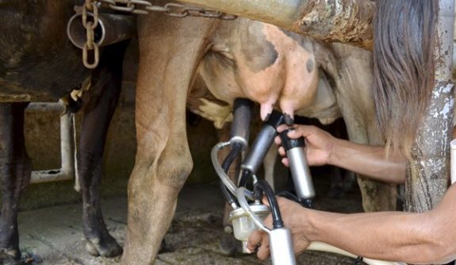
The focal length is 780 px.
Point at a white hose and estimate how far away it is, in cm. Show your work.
Position in the image: (249, 210)
Endpoints: (237, 189), (268, 233)
Size in the image = √((268 - 237)² + (233 - 189)²) = 54 px
Real size ≈ 11.9 cm
Distance from the camera = focal length × real size / size in the image = 780 × 11.9 / 54 = 171.9 cm
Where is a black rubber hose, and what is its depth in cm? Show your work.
Position in the image: (226, 168)
Endpoints: (228, 202), (233, 144)
Size in the image = √((233 - 228)² + (202 - 144)²) = 58 px
Real size ≈ 15.0 cm
Distance from the camera = focal length × real size / size in the image = 780 × 15.0 / 58 = 201.7 cm
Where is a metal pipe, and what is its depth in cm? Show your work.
Position in the image: (63, 147)
Endpoints: (57, 103), (58, 180)
Size in the image = √((58 - 57)² + (180 - 103)²) = 77 px
Real size ≈ 30.5 cm
Distance from the camera = focal length × real size / size in the image = 780 × 30.5 / 77 = 309.0 cm
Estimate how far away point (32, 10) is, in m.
1.886
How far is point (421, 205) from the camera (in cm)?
163.2
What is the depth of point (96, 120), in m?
2.639
